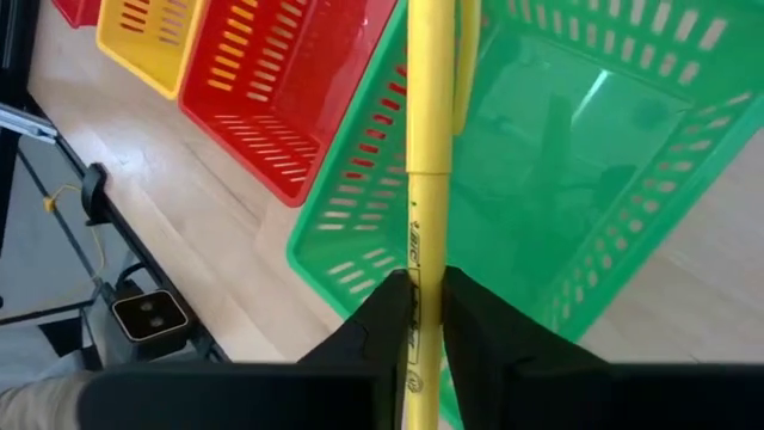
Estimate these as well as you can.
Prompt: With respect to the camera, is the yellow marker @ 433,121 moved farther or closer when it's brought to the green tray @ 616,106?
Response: farther

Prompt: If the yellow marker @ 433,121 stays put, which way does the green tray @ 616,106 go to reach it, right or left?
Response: left

